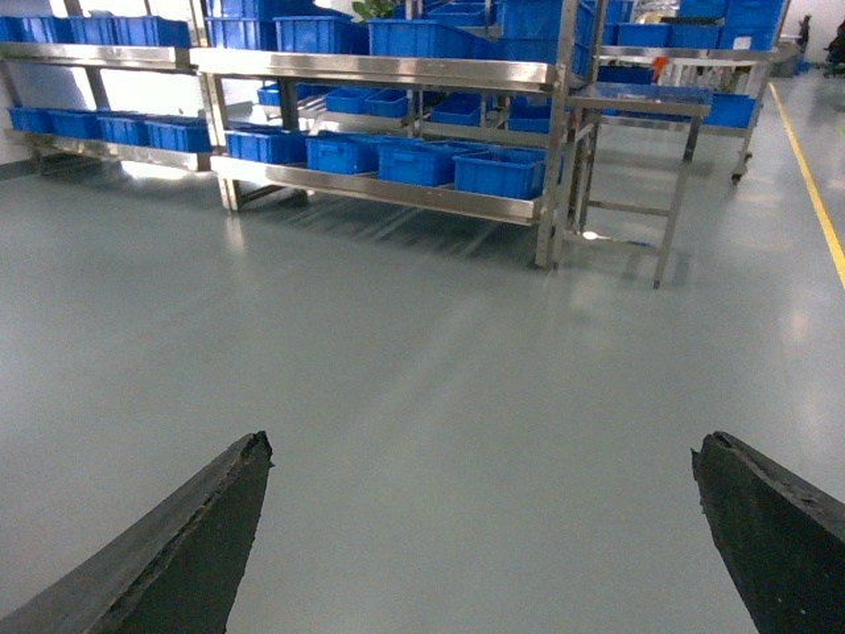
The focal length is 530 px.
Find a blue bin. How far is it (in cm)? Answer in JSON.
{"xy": [506, 172], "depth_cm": 227.0}
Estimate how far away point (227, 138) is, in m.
2.862
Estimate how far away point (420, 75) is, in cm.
218.9
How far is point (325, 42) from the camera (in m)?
2.375
